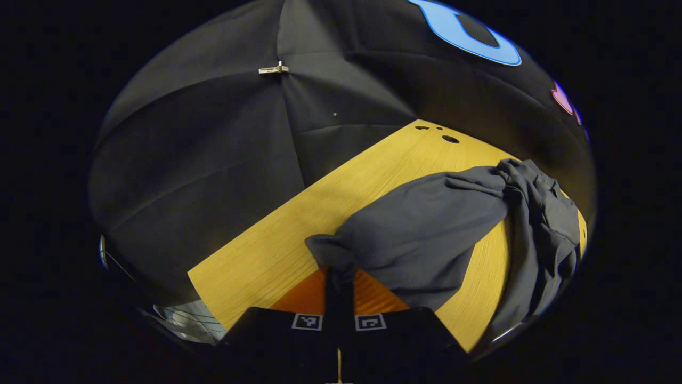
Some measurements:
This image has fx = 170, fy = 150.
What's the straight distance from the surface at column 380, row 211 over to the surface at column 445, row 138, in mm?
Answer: ~380 millimetres
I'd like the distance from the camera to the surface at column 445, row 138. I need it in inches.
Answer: ~15.4 inches
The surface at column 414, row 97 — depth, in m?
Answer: ~0.456 metres
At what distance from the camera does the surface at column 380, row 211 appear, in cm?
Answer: ~19.0 centimetres
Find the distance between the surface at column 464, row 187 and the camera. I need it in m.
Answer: ~0.207 metres
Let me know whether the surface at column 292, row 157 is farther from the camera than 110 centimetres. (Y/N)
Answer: N
